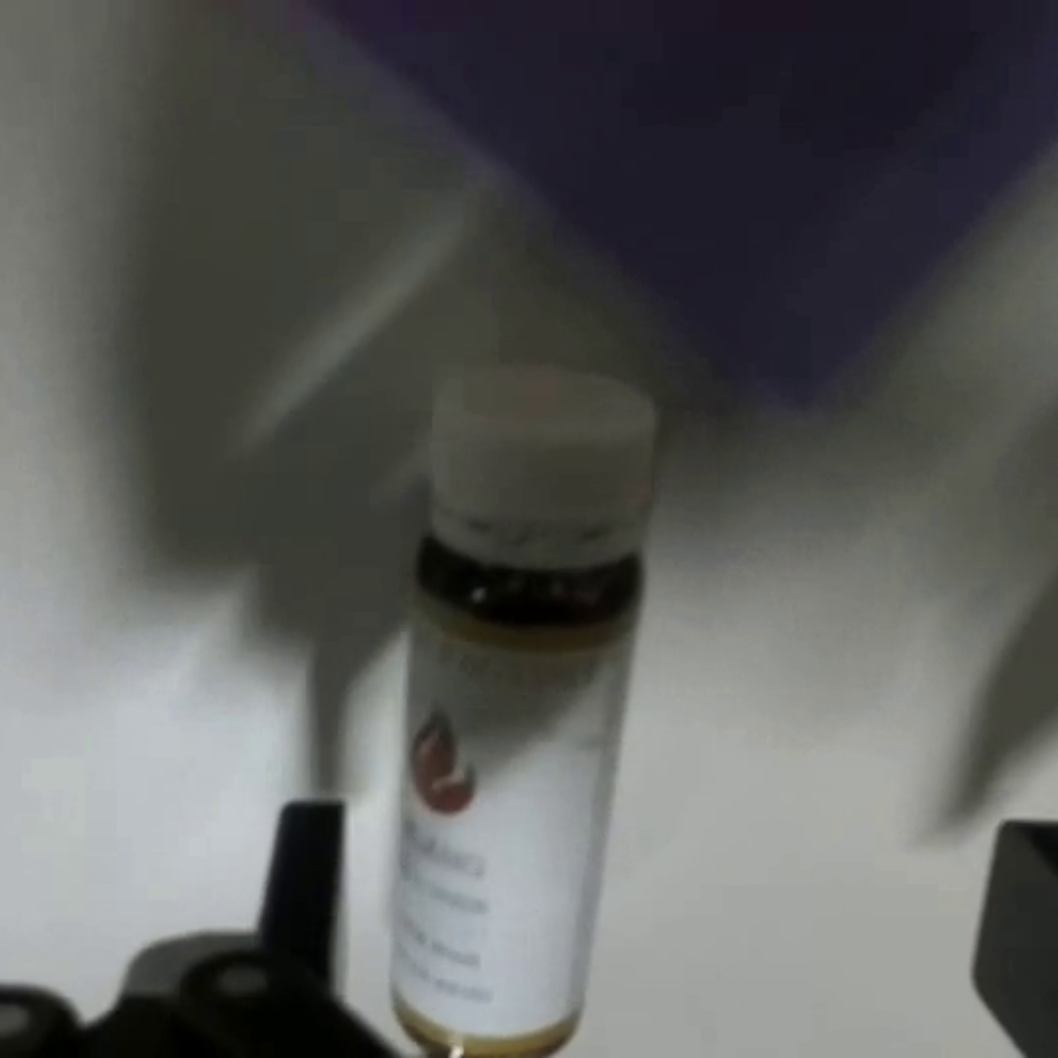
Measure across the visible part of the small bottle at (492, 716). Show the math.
Real size ≈ 2.3 cm
Edges: (406, 707), (620, 731)
Apparent size = √((620 - 406)² + (731 - 707)²) = 215 px
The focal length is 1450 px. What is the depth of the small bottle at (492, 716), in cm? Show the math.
Depth = focal length · real size / apparent size = 1450 · 2.3 / 215 = 15.5 cm
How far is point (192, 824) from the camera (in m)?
0.184
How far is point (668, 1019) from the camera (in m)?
0.203
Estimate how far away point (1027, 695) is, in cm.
17.8
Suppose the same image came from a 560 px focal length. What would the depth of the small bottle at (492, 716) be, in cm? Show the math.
Depth = focal length · real size / apparent size = 560 · 2.3 / 215 = 6.0 cm
